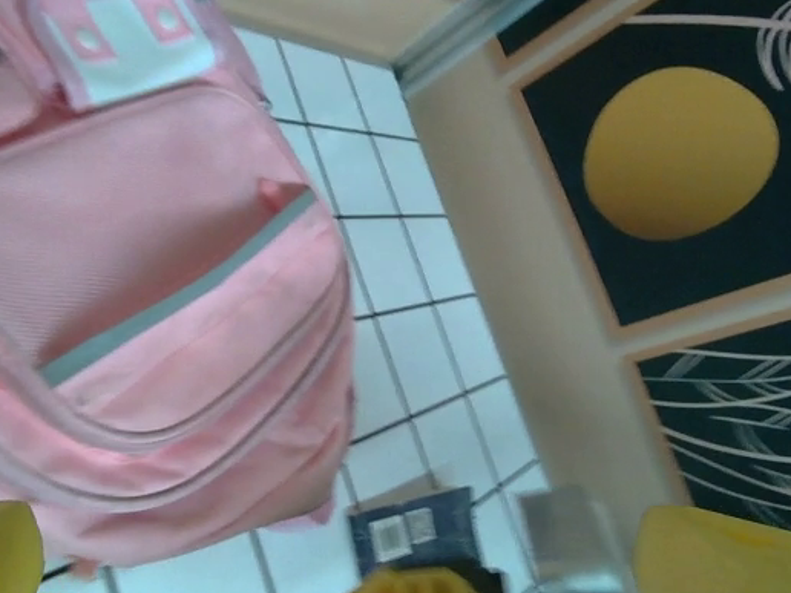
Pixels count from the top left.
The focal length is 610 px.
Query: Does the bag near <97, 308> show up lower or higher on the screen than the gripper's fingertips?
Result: higher
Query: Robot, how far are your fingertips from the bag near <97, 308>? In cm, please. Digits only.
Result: 18.9
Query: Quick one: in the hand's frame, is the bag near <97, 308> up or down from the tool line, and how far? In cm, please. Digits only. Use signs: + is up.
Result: -3.8
